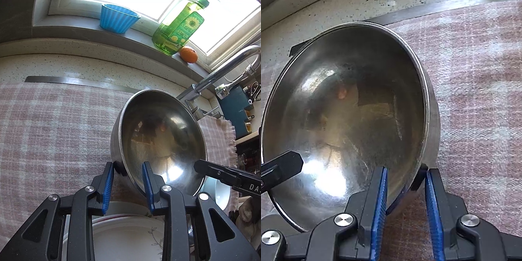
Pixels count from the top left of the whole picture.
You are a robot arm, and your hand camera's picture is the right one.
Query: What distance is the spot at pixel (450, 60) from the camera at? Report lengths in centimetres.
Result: About 20.9 cm from the camera.
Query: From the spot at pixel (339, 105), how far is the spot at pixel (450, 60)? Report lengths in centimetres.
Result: I get 10.8 cm.
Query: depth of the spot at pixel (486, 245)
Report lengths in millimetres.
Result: It's about 65 mm away.
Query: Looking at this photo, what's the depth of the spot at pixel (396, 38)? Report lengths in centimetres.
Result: About 13.6 cm from the camera.
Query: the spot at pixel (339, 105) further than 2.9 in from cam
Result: yes
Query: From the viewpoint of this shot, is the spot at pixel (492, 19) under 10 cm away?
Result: no
